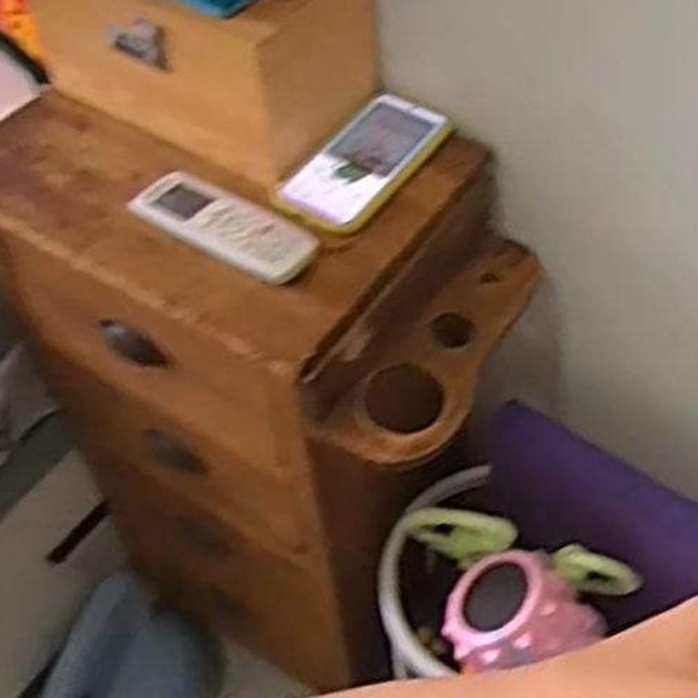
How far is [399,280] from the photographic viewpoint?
796mm

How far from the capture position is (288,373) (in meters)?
0.742

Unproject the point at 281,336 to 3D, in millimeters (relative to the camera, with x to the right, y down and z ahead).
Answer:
(-50, -10, 764)

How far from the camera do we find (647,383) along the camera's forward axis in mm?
943

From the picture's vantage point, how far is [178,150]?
0.891m

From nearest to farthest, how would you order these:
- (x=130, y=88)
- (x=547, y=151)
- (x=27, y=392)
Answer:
1. (x=130, y=88)
2. (x=547, y=151)
3. (x=27, y=392)

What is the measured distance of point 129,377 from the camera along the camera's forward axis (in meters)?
0.968

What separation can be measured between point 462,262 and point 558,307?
17.2cm

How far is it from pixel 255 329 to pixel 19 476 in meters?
0.522

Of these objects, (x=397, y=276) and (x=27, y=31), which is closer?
(x=397, y=276)

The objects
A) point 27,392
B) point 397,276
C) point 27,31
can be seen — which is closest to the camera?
point 397,276

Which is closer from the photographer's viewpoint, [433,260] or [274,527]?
[433,260]

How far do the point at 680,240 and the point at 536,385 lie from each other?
223 millimetres

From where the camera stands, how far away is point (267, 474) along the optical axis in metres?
0.979

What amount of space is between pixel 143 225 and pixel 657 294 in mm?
492

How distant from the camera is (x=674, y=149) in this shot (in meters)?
0.908

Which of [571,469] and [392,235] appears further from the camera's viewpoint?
[571,469]

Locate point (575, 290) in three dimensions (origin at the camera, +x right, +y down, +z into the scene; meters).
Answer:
(0.236, -0.061, 0.992)

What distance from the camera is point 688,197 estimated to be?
907 millimetres

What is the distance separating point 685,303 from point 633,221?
4.11 inches

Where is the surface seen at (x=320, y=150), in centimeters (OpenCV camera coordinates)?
(-2.5, -17.6, 86.1)

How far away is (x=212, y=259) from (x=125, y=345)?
0.167m

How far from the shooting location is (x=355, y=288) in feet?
2.583
